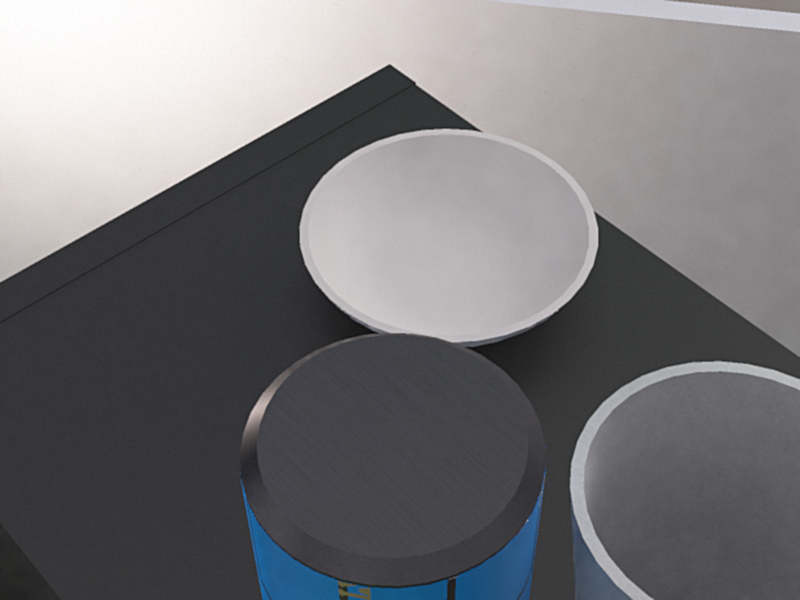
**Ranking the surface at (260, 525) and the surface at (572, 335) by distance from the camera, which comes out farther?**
The surface at (572, 335).

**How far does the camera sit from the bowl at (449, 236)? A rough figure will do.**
Around 48 cm.

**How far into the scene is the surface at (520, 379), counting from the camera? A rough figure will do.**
Around 44 cm.

